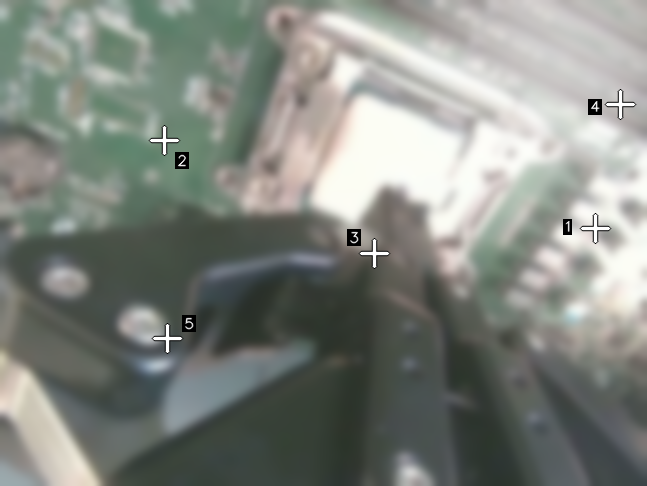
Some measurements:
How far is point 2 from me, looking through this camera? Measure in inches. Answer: 7.3 inches
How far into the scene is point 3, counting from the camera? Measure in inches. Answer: 4.8 inches
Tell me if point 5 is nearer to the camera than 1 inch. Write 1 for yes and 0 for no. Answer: 0
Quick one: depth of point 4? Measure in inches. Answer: 6.3 inches
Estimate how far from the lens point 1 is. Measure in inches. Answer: 7.3 inches
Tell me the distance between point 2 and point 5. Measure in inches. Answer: 5.0 inches
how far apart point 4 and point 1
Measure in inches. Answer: 1.8 inches
